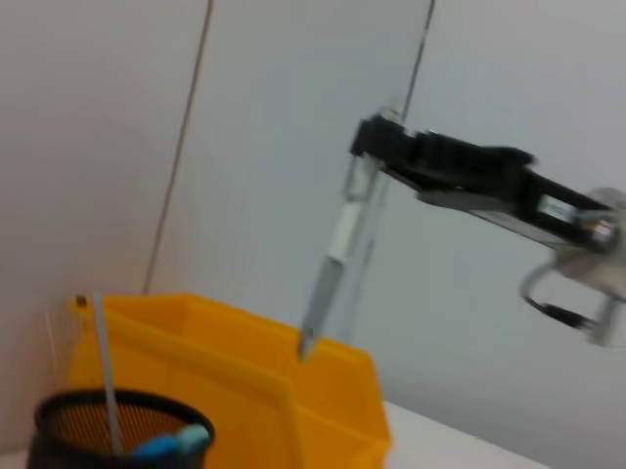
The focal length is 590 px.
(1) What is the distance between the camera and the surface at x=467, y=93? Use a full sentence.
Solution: The camera is separated from the surface at x=467, y=93 by 30.8in.
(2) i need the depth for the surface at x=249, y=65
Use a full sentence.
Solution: Along the camera's viewing axis, the surface at x=249, y=65 is 21.2in out.
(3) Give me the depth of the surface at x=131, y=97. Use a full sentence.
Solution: From where the picture was taken, the surface at x=131, y=97 is about 17.3in away.
